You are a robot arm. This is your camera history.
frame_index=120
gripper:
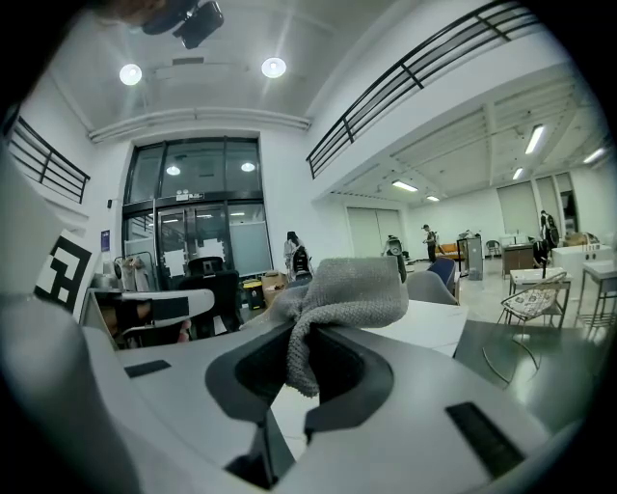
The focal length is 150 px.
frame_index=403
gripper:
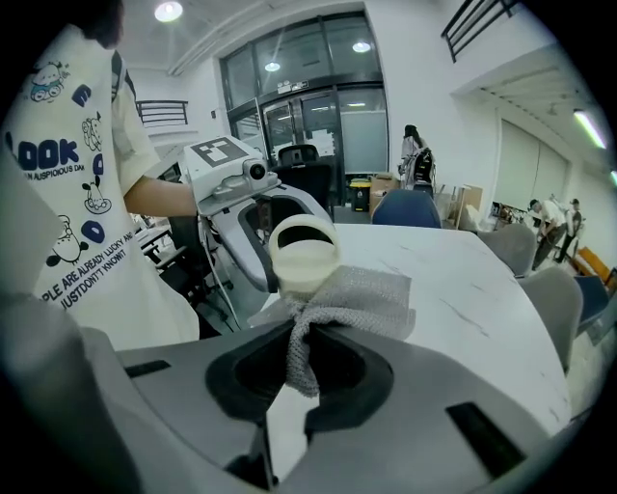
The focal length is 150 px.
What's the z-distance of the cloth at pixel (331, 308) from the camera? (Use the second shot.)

0.3 ft

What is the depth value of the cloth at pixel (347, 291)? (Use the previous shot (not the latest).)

0.3 ft

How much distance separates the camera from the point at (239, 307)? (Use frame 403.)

4.0 ft

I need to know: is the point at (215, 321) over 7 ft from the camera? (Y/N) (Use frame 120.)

N

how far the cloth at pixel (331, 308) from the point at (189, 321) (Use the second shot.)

0.9 ft

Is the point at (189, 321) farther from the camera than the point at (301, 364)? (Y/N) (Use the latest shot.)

Y

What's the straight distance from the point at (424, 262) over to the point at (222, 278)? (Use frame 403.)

5.7 ft

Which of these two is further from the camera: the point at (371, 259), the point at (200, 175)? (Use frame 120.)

the point at (200, 175)

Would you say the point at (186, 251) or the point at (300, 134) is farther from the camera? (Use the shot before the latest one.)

the point at (300, 134)

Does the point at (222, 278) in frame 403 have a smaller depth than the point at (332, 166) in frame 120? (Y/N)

Y

